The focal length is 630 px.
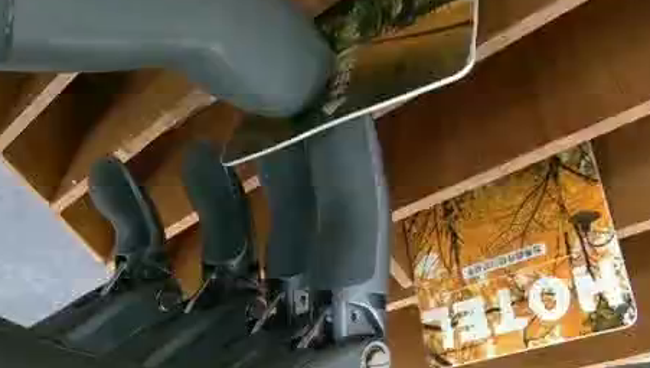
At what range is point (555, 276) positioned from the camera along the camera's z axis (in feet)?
0.50

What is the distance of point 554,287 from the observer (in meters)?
0.15

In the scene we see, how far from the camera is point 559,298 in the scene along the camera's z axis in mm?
150

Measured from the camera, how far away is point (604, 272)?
0.476 ft

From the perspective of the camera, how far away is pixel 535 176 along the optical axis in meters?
0.16

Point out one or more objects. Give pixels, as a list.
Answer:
- yellow-green card [420, 16]

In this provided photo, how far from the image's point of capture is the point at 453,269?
168mm

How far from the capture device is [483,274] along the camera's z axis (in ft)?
0.53
